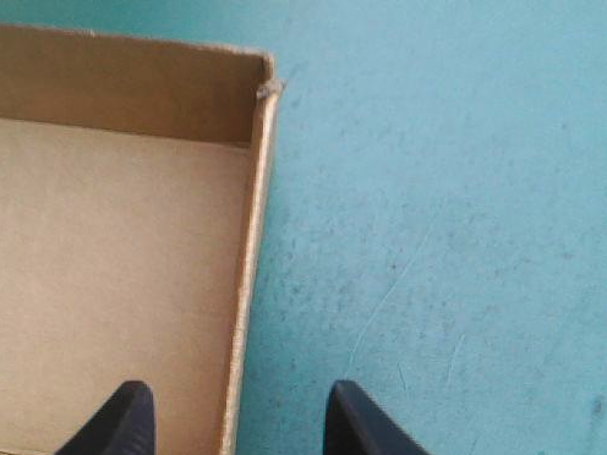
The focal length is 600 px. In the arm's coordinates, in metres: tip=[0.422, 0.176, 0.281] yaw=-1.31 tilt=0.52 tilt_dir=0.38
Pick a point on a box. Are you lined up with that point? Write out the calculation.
Box: at (22, 245)
Where the gripper would land: (254, 386)
Offset right in the picture ≈ -0.124 m
Offset up in the picture ≈ 0.072 m
Picture right, in the arm's axes = (cos(yaw), sin(yaw)) = (cos(-1.31), sin(-1.31)) = (0.258, -0.966)
Picture up, in the arm's axes = (-sin(yaw), cos(yaw)) = (0.966, 0.258)
Move = offset right × picture right + offset up × picture up = -0.124 × (0.258, -0.966) + 0.072 × (0.966, 0.258) = (0.038, 0.138) m
Goal = tip + move = (0.422, 0.176) + (0.038, 0.138) = (0.460, 0.314) m
Distance to move = √(0.038² + 0.138²) = 0.143 m
Lined up (within 0.02 m)? 0.143 ≥ 0.02, so no
